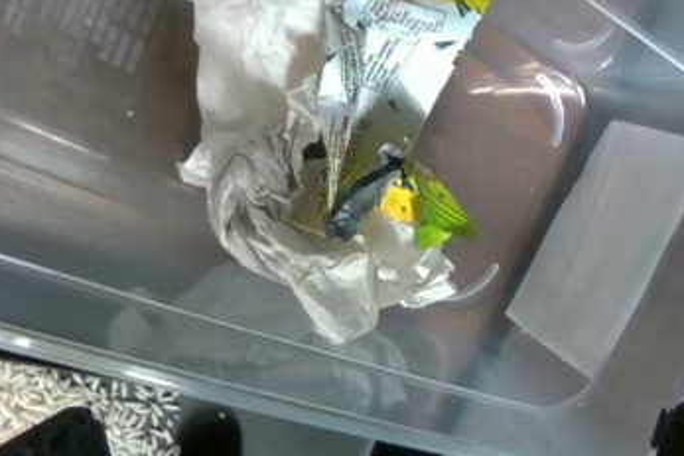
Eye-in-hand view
**Question:** Please report the distance between the fingertips and the crumpled tissue at column 251, row 44.
**Answer:** 0.126 m

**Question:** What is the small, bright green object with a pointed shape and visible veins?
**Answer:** It appears to be a leaf.

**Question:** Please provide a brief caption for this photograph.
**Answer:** Assorted discarded items in a clear container

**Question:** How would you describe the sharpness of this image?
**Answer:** Somewhat soft and slightly blurry

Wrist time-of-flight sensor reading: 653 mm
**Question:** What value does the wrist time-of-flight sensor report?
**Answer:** The wrist time-of-flight sensor reports 653 mm.

